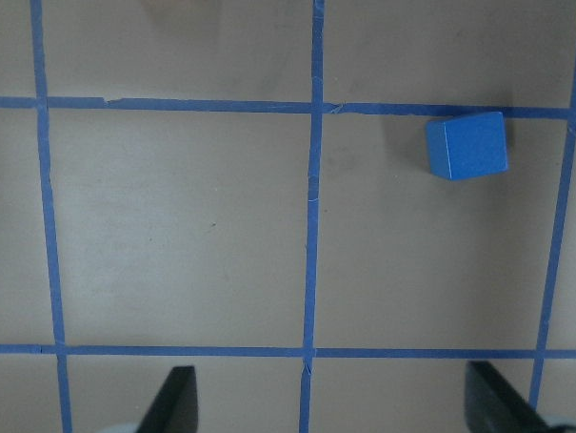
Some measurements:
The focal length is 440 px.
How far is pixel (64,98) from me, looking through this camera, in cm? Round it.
Pixel (64,98) sits about 39 cm away.
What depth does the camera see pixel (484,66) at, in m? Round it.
Approximately 0.39 m.
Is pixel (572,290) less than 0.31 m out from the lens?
Nope.
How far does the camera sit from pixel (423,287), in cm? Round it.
I'd say 43 cm.
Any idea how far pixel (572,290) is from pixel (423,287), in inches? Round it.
I get 6 in.
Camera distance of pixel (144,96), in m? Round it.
It's roughly 0.39 m from the lens.
